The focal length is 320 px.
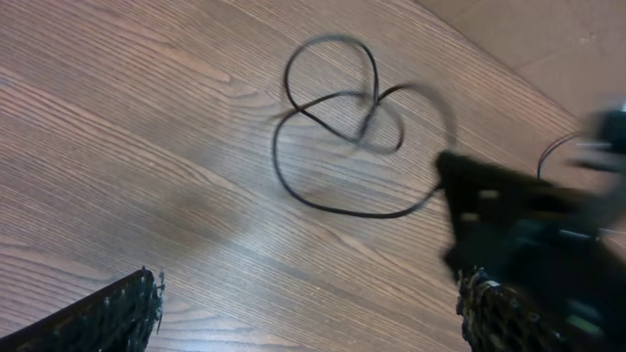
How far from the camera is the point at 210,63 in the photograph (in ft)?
1.347

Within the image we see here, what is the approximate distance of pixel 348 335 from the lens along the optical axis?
45.2 cm

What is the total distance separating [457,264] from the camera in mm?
188

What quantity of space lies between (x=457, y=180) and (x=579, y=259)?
0.083m

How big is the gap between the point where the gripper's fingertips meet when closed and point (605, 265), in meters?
0.154

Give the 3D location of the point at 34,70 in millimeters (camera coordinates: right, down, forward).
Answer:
(-318, -121, 358)

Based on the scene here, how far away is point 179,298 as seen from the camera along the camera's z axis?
1.292ft

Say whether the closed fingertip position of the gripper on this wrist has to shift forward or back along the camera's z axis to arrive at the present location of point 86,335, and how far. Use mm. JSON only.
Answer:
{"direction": "back", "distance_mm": 28}

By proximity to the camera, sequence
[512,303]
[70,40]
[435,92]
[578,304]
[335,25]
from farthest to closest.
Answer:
[435,92] → [335,25] → [70,40] → [578,304] → [512,303]

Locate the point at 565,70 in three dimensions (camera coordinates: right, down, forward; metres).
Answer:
(0.396, -0.167, 0.494)

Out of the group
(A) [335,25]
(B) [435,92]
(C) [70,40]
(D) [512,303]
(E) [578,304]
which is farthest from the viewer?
(B) [435,92]

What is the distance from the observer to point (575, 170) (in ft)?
1.892

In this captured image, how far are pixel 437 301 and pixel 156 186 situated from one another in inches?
17.34

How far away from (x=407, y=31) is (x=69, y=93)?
1.525 ft

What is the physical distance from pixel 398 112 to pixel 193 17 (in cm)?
31.3

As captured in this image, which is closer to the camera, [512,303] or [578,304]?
[512,303]

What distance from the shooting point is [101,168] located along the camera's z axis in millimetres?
374

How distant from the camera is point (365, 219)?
46.3 cm

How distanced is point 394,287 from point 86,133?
457 mm

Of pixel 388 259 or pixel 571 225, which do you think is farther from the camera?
pixel 388 259

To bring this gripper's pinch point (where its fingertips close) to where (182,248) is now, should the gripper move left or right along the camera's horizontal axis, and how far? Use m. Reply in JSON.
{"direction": "left", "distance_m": 0.164}

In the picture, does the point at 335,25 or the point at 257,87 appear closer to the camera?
the point at 257,87

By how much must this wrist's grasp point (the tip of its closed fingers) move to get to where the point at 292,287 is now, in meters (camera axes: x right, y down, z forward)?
(-0.028, 0.118, 0.337)

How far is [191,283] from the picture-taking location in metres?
0.398

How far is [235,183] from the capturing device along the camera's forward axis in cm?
41.5

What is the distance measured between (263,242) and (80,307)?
35.9cm

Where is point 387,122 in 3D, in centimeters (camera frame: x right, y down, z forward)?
(11.0, -8.1, 47.7)
